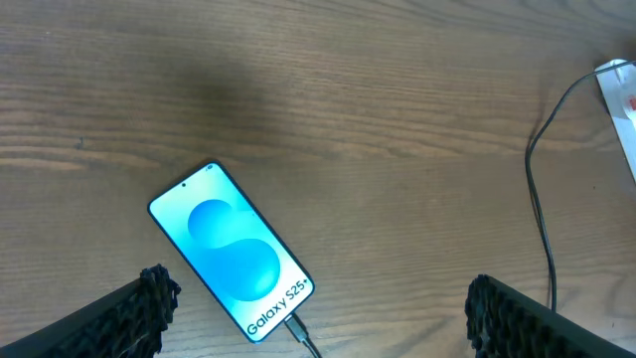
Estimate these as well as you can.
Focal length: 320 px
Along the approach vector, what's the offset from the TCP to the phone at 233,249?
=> Roughly 0.162 metres
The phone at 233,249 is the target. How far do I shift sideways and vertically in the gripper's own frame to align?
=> 0.079 metres left, 0.112 metres down
